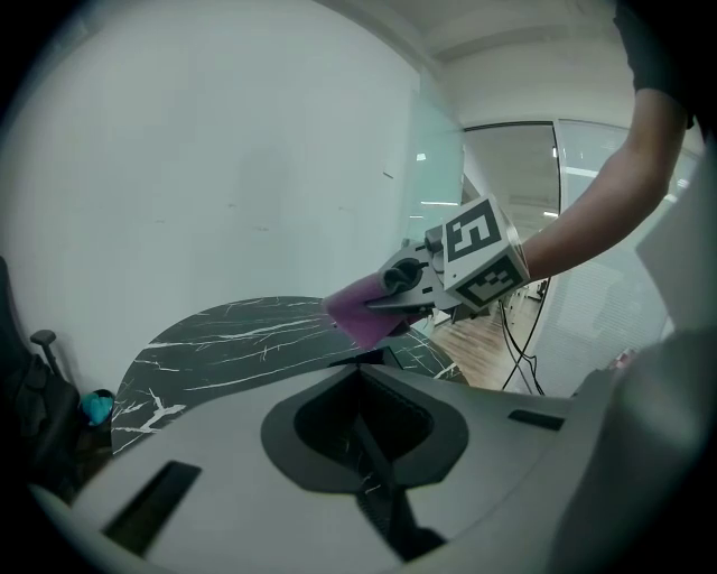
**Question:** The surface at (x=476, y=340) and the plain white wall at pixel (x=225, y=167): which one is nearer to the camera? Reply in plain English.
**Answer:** The plain white wall at pixel (x=225, y=167) is the nearer one.

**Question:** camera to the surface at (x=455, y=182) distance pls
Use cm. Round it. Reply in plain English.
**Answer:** 127 cm, roughly.

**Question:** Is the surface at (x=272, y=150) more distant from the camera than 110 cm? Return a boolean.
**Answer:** false

